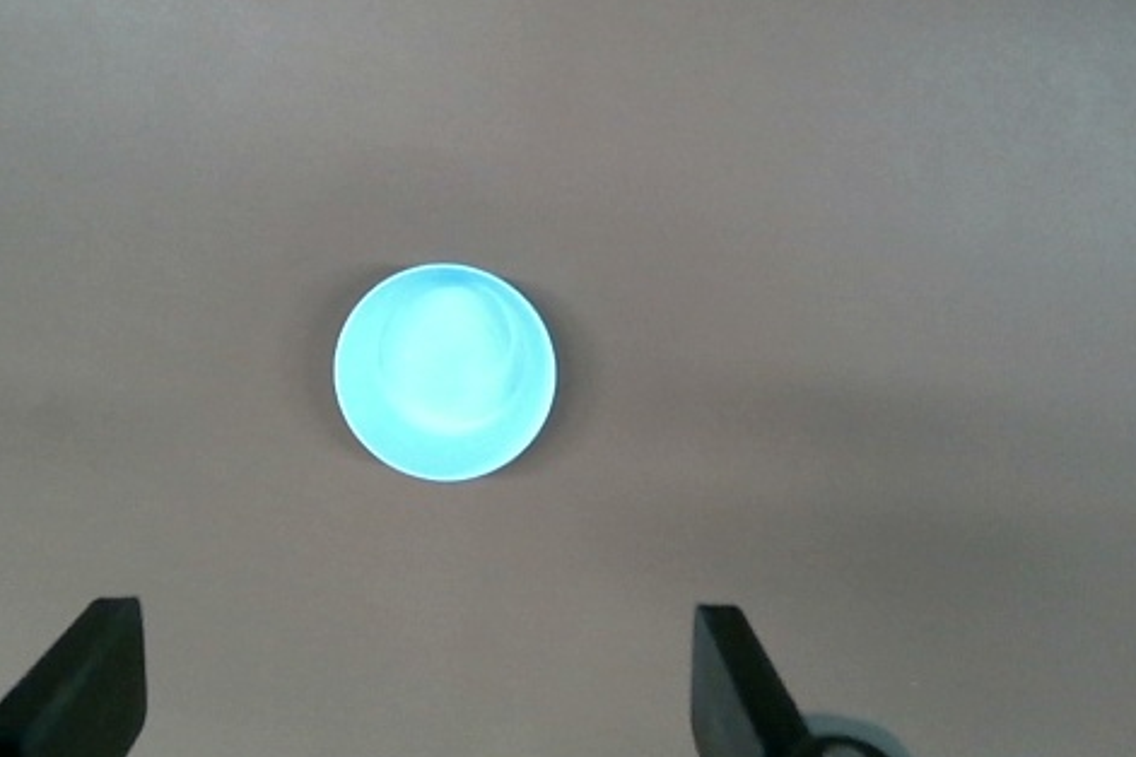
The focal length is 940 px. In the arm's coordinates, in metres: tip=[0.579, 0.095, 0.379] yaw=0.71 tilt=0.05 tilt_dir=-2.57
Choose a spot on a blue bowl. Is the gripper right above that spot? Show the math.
Blue bowl: pixel (442, 360)
Spot straight below the gripper: (497, 318)
Error right in the picture ≈ -0.033 m
Error up in the picture ≈ -0.024 m
Picture right, in the arm's axes = (cos(yaw), sin(yaw)) = (cos(0.71), sin(0.71)) = (0.758, 0.652)
Picture up, in the arm's axes = (-sin(yaw), cos(yaw)) = (-0.652, 0.758)
Move = error right × picture right + error up × picture up = -0.033 × (0.758, 0.652) + (-0.024) × (-0.652, 0.758) = (-0.009, -0.040) m
New position = tip + move = (0.579, 0.095) + (-0.009, -0.040) = (0.570, 0.055) m
Distance to move = √((-0.009)² + (-0.040)²) = 0.041 m
Lined up (within 0.02 m)? 0.041 ≥ 0.02, so no
